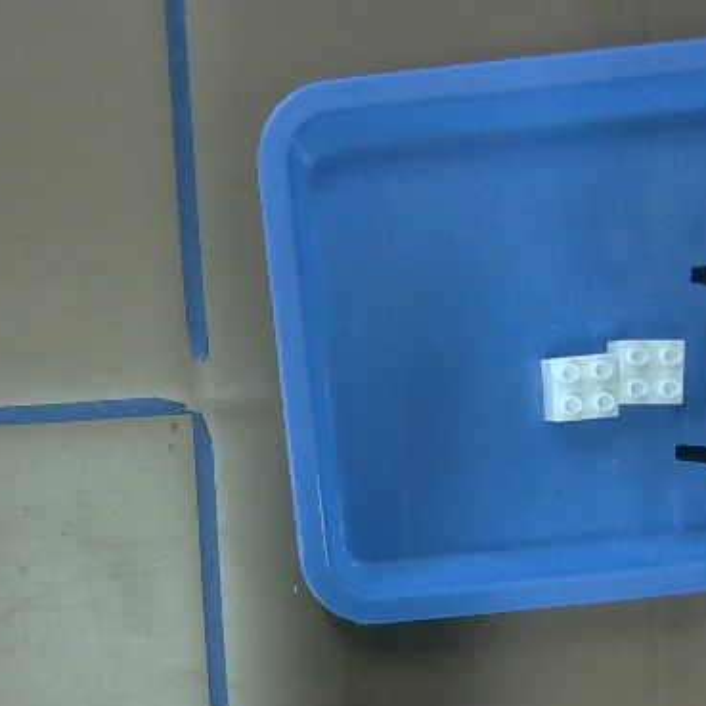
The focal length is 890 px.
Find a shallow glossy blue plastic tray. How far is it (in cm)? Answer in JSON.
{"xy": [477, 220], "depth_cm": 45.7}
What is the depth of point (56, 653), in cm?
48.3
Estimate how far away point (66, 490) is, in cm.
47.5
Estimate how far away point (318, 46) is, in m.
0.45
